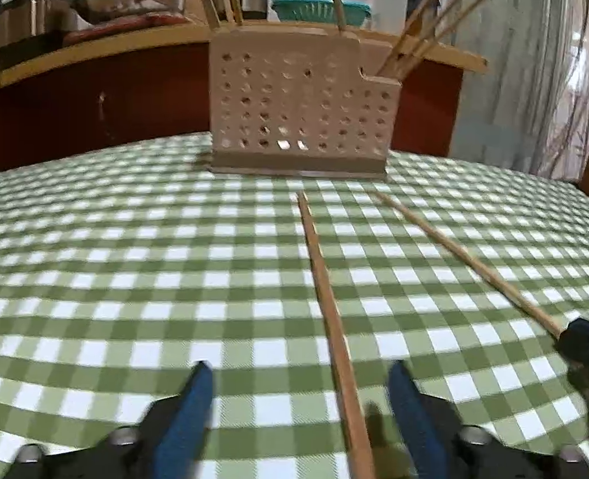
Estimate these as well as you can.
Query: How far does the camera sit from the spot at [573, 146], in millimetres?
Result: 1524 mm
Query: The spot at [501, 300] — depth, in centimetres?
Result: 19.1 cm
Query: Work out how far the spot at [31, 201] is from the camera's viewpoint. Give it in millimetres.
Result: 291 mm
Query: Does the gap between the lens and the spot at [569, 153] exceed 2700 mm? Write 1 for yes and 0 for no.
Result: 0
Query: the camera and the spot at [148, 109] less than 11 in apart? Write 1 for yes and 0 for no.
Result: 0
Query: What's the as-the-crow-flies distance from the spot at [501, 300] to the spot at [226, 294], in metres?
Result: 0.170 m
